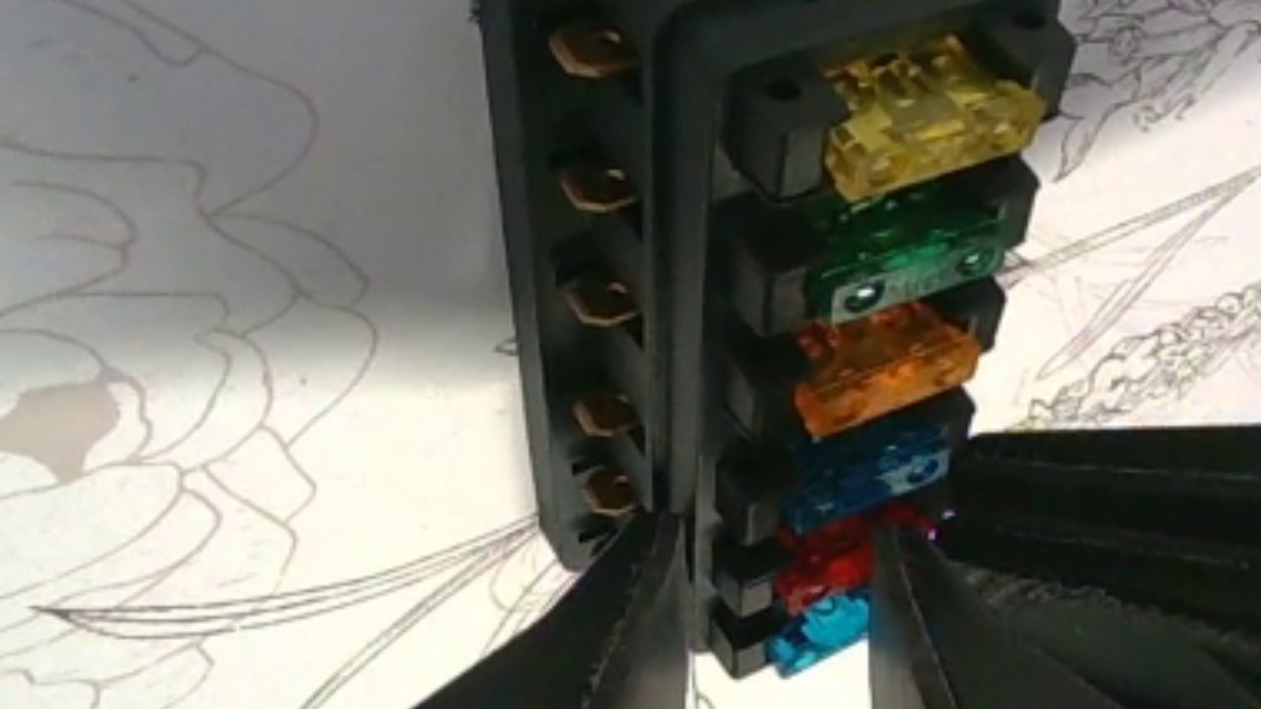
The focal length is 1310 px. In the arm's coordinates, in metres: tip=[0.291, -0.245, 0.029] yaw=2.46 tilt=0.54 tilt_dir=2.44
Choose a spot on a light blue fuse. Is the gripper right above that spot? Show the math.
Light blue fuse: pixel (833, 624)
Going straight down, the gripper lands at: (739, 544)
Offset right in the image: about 0.009 m
Offset up in the image: about -0.017 m
Image right, in the arm's axes = (cos(yaw), sin(yaw)) = (cos(2.46), sin(2.46)) = (-0.777, 0.630)
Image up, in the arm's axes = (-sin(yaw), cos(yaw)) = (-0.630, -0.777)
Move = offset right * image right + offset up * image up = 0.009 * (-0.777, 0.630) + (-0.017) * (-0.630, -0.777) = (0.004, 0.019) m
Goal = tip + move = (0.291, -0.245) + (0.004, 0.019) = (0.295, -0.226) m
Distance to move = sqrt(0.004^2 + 0.019^2) = 0.019 m
Lined up (within 0.02 m)? 0.019 < 0.02, so yes
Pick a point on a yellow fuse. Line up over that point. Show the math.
Yellow fuse: pixel (936, 114)
Going straight down, the gripper lands at: (739, 544)
Offset right in the image: about 0.017 m
Offset up in the image: about 0.059 m
Image right, in the arm's axes = (cos(yaw), sin(yaw)) = (cos(2.46), sin(2.46)) = (-0.777, 0.630)
Image up, in the arm's axes = (-sin(yaw), cos(yaw)) = (-0.630, -0.777)
Move = offset right * image right + offset up * image up = 0.017 * (-0.777, 0.630) + 0.059 * (-0.630, -0.777) = (-0.050, -0.035) m
Goal = tip + move = (0.291, -0.245) + (-0.050, -0.035) = (0.241, -0.280) m
Distance to move = sqrt((-0.050)^2 + (-0.035)^2) = 0.061 m
Lined up already (within 0.02 m)? 0.061 >= 0.02, so no
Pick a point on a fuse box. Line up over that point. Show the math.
Fuse box: pixel (780, 51)
Going straight down, the gripper lands at: (739, 544)
Offset right in the image: about 0.006 m
Offset up in the image: about 0.065 m
Image right, in the arm's axes = (cos(yaw), sin(yaw)) = (cos(2.46), sin(2.46)) = (-0.777, 0.630)
Image up, in the arm's axes = (-sin(yaw), cos(yaw)) = (-0.630, -0.777)
Move = offset right * image right + offset up * image up = 0.006 * (-0.777, 0.630) + 0.065 * (-0.630, -0.777) = (-0.046, -0.047) m
Goal = tip + move = (0.291, -0.245) + (-0.046, -0.047) = (0.245, -0.292) m
Distance to move = sqrt((-0.046)^2 + (-0.047)^2) = 0.066 m
Lined up already (within 0.02 m)? 0.066 >= 0.02, so no
